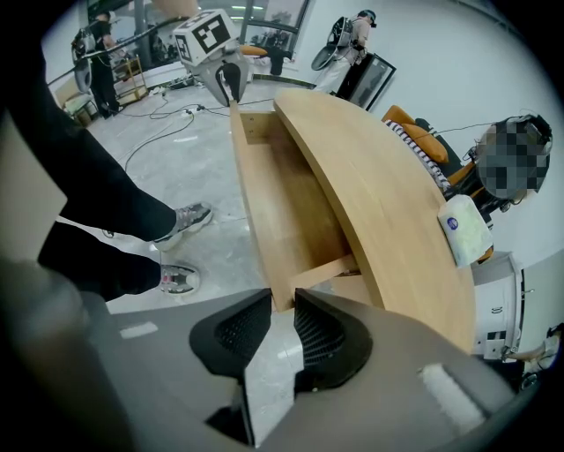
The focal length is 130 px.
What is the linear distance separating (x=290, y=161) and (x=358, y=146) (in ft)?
0.44

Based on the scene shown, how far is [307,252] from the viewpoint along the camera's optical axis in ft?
0.63

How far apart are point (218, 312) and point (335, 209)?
135 millimetres

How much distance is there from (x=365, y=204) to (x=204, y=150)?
35.50 inches

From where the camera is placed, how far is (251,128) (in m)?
0.25

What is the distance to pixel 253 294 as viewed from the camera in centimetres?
9.3

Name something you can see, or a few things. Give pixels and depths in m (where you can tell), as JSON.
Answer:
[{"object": "panel", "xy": [260, 221], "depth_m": 0.121}, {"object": "tissue pack", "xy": [464, 228]}]

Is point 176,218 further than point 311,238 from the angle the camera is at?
Yes

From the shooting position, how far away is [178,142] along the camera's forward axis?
669 millimetres

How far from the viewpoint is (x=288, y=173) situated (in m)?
0.25

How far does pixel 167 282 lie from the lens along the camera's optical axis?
1.125 ft

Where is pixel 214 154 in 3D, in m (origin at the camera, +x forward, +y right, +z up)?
(0.681, -0.411, 0.409)

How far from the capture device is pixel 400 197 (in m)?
0.17

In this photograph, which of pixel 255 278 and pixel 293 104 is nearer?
pixel 293 104

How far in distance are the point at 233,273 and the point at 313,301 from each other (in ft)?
1.54

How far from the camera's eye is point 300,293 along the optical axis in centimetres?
9.6

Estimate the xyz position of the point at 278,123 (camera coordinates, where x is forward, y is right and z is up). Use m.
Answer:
(0.254, -0.014, 0.225)

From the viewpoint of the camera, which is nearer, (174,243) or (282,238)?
(282,238)
